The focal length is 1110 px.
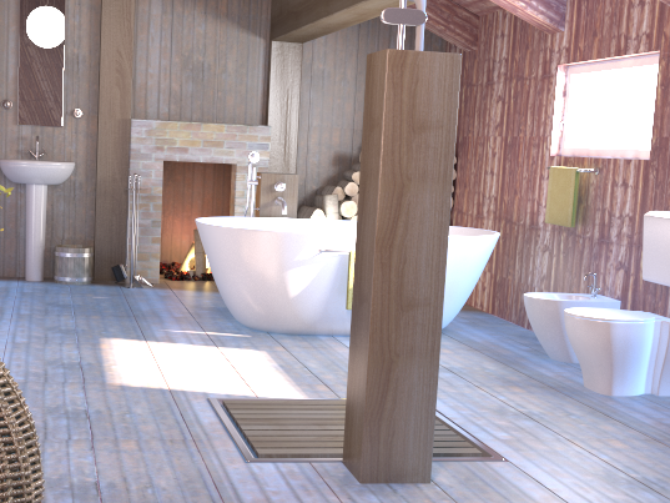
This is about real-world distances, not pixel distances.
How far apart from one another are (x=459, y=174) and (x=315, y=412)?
15.0 feet

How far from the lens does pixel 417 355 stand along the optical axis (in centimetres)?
382

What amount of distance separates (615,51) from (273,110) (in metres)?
3.23

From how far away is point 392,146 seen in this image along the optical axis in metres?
3.73

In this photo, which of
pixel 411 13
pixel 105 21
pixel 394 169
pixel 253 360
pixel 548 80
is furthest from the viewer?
pixel 105 21

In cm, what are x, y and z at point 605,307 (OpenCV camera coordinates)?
(152, 32, 636)

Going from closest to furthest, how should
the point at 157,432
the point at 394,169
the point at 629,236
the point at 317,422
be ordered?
the point at 394,169
the point at 157,432
the point at 317,422
the point at 629,236

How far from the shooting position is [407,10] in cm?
397

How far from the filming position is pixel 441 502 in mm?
3680

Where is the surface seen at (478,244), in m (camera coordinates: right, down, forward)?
(0.88, -0.04, 6.92)

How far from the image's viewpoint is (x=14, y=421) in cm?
246

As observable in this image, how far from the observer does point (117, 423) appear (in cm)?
440

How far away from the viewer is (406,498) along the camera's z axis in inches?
145

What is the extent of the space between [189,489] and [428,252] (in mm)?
1134

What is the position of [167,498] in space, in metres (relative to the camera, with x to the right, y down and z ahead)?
(-0.54, 0.80, 3.52)

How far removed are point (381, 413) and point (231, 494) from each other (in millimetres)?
593

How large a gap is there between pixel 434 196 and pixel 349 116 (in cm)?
560

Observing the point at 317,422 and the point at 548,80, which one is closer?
the point at 317,422

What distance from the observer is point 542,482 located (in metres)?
3.99

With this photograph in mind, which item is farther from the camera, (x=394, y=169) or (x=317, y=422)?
(x=317, y=422)

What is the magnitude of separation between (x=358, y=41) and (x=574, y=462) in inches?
222

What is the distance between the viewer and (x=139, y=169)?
8.70 meters

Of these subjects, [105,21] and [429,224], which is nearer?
[429,224]
